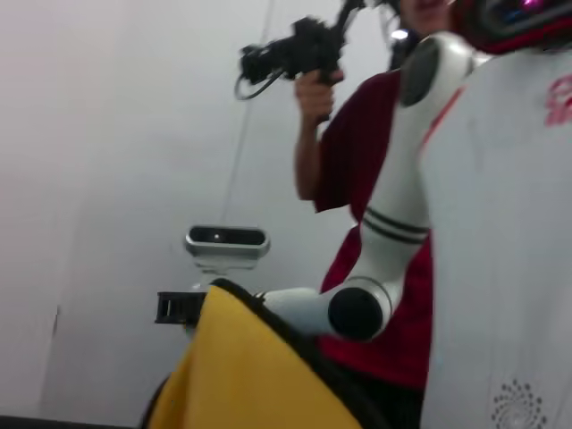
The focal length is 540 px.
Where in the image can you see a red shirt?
(372, 178)

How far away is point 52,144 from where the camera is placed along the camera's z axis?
832 mm

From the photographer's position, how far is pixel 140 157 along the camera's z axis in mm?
1198

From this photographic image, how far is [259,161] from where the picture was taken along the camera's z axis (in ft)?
4.46

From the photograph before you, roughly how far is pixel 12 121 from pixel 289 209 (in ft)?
2.43

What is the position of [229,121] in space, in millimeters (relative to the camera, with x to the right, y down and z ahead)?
(-122, -231, 1307)

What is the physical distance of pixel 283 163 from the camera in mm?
1391

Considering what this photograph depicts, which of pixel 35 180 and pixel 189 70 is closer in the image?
pixel 35 180

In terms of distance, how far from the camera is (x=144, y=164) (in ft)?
3.94

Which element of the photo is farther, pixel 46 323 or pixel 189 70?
pixel 189 70

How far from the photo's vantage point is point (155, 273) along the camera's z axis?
1.23 meters

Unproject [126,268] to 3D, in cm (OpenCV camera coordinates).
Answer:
(-33.5, 11.2, 119.2)

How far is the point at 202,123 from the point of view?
50.03 inches

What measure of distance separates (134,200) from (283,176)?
1.278 feet

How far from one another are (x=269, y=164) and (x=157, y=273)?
38.8 cm

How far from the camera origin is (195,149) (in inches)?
49.86

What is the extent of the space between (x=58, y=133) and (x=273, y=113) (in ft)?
2.09
